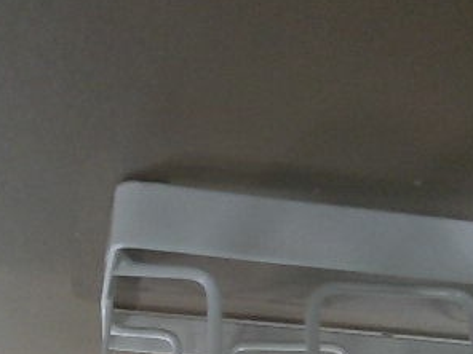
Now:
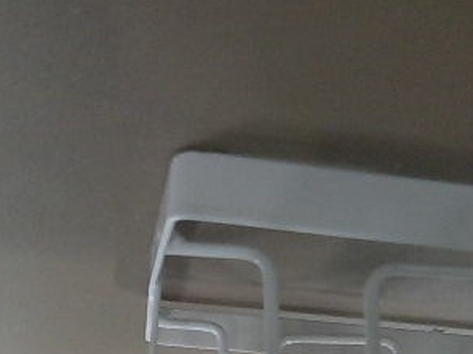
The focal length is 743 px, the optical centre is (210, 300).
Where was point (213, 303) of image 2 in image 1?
[170, 313]
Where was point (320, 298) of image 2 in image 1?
[274, 310]
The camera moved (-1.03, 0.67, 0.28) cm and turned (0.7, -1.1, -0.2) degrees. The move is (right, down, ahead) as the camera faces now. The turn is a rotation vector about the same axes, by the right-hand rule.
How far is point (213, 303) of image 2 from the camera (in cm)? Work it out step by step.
Same point in image 1: (170, 313)
Lens distortion: small
Without the rotation = (170, 313) rotated by (-0.7, 1.1, 0.2) degrees = (184, 322)
Parallax in x = 184 − 213 = -29 px
Pixels from centre = 184 − 210 = -26 px
Depth = (focal length × move right − pixels from centre × move ahead) / parallax = (743 × (-1.03) − (-26) × 0.28) / (-29) = (-765.29 − (-7.28)) / (-29) = -758.01 / (-29) = 26.1 cm
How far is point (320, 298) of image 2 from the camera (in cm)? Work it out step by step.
Same point in image 1: (274, 310)
Lens distortion: small
Without the rotation = (274, 310) rotated by (-0.7, 1.1, 0.2) degrees = (288, 319)
Parallax in x = 288 − 320 = -32 px
Pixels from centre = 288 − 210 = 78 px
Depth = (focal length × move right − pixels from centre × move ahead) / parallax = (743 × (-1.03) − 78 × 0.28) / (-32) = (-765.29 − 21.84) / (-32) = -787.13 / (-32) = 24.6 cm
